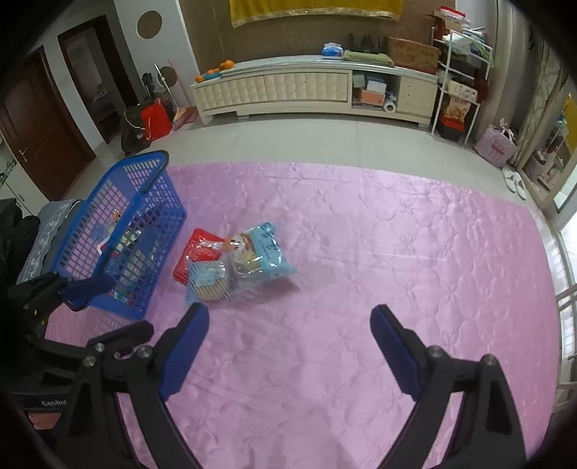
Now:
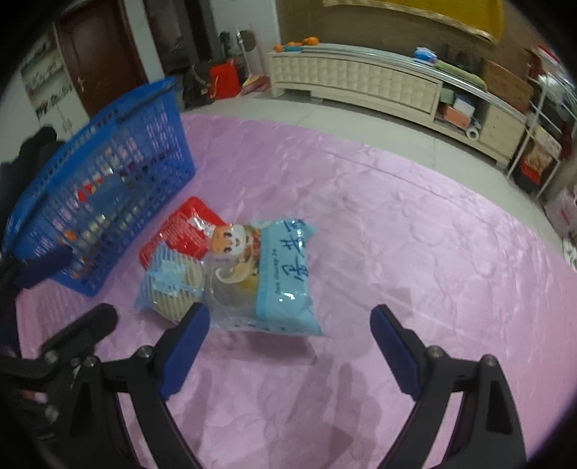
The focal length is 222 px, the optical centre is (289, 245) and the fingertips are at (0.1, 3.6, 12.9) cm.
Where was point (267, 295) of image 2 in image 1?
[264, 261]
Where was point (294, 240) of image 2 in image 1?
[267, 232]
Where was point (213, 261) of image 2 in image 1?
[230, 255]
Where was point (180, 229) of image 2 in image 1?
[196, 250]
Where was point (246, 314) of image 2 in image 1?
[257, 273]
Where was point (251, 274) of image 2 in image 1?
[252, 254]
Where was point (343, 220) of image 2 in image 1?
[289, 216]
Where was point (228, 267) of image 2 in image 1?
[239, 255]
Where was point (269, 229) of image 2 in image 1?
[253, 232]
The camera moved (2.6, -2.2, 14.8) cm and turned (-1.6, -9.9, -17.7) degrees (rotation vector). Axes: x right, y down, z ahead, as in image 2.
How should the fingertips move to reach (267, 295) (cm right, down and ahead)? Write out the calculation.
Match in image 1: (264, 261)
Lens distortion: small
Corrected for the turn = (264, 261) rotated by (1.6, 9.9, 17.7) degrees = (299, 252)
Shift in y = 252 - 295 = -43 px
Pixels from centre = 252 - 245 = 7 px
Depth = (focal length * move down - pixels from centre * move ahead) / shift = (222 * (-2.2) - 7 * 14.8) / (-43) = (-488.4 - 103.6) / (-43) = -592 / (-43) = 13.8 cm
Right of the camera = (x - centre x) * depth / focal length = (267 - 289) * 13.8 / 222 = -1.4 cm
Down from the camera = (y - centre y) * depth / focal length = (295 - 245) * 13.8 / 222 = 3.1 cm
From the fingertips = (right, down, depth) - fingertips = (-1.4, 3.1, 13.8) - (0.1, 3.6, 12.9) = (-1.5, -0.5, 0.9) cm
Would the fingertips close on that exact spot? maybe
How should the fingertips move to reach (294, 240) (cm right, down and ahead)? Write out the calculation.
Match in image 1: (267, 232)
Lens distortion: too large to triangulate
Estimated depth ~ 16.3 cm
Right of the camera = (x - centre x) * depth / focal length = (294 - 289) * 16.3 / 222 = 0.4 cm
Down from the camera = (y - centre y) * depth / focal length = (240 - 245) * 16.3 / 222 = -0.4 cm
From the fingertips = (right, down, depth) - fingertips = (0.4, -0.4, 16.3) - (0.1, 3.6, 12.9) = (0.3, -4.0, 3.4) cm
Would the fingertips close on that exact spot? no
